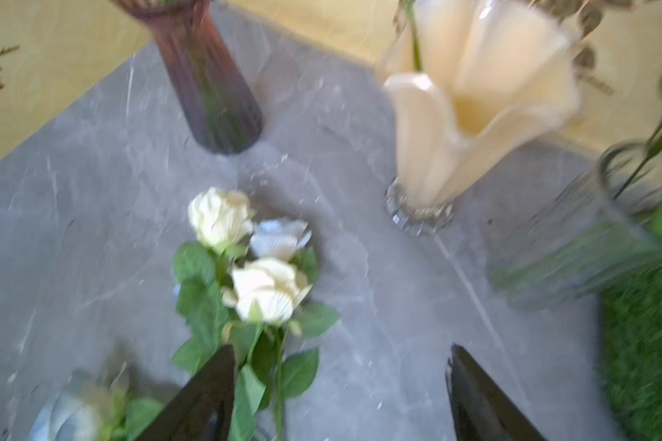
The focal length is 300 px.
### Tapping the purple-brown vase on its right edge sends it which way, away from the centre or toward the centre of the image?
Away from the centre

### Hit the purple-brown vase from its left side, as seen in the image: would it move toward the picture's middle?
Yes

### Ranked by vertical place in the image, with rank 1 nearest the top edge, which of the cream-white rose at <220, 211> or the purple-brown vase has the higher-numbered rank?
The cream-white rose

